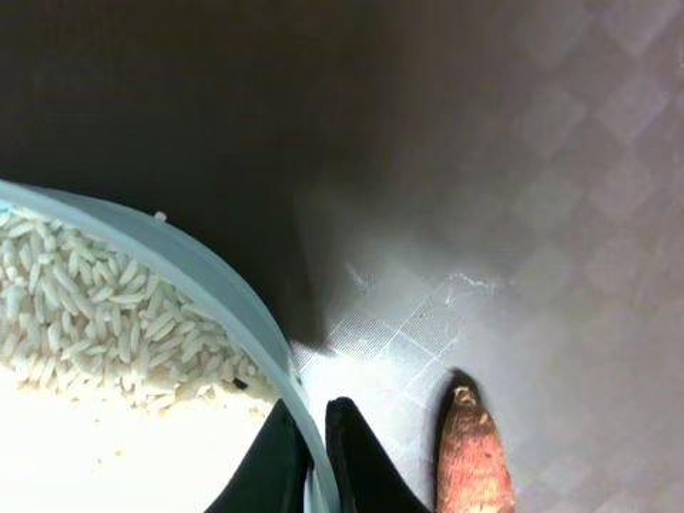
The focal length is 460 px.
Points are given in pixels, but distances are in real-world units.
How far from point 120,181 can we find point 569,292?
0.345 feet

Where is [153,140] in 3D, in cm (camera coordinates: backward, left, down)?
(-8.9, 3.8, -2.3)

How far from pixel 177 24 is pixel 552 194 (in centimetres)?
8.5

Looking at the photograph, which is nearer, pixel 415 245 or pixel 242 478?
pixel 242 478

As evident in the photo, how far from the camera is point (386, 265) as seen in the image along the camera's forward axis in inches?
4.16

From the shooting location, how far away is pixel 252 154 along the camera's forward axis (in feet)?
0.306

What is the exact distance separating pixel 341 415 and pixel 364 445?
1.2cm

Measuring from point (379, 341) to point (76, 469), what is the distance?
0.269 feet

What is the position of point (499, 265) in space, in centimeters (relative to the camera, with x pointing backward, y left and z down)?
(-11.0, -3.6, 0.2)

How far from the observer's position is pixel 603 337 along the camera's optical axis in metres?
0.121

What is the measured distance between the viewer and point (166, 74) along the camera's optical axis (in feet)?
0.282

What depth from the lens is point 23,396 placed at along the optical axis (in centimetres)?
10.1

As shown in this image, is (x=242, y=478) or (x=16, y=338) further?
(x=16, y=338)

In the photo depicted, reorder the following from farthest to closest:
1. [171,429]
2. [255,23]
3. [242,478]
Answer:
[171,429], [255,23], [242,478]

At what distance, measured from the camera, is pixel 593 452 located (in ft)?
0.439

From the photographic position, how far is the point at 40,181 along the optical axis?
89mm

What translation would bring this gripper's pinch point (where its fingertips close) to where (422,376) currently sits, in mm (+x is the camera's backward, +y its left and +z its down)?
(-22, -27, -4)

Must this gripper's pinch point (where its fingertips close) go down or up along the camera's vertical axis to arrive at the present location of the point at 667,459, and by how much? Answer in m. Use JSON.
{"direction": "down", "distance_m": 0.024}

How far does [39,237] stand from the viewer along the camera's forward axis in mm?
94

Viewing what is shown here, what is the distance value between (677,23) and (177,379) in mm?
129

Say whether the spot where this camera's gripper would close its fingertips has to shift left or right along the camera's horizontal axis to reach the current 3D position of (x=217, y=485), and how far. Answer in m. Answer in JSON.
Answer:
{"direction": "left", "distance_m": 0.024}

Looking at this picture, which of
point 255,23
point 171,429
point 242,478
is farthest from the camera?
point 171,429

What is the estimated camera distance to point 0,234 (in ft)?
0.308

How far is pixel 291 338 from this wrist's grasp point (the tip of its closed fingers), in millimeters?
20

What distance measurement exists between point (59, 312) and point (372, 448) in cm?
7.4

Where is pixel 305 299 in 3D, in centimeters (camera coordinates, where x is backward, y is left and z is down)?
(-10.6, 0.9, 1.0)

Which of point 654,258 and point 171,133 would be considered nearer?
point 171,133
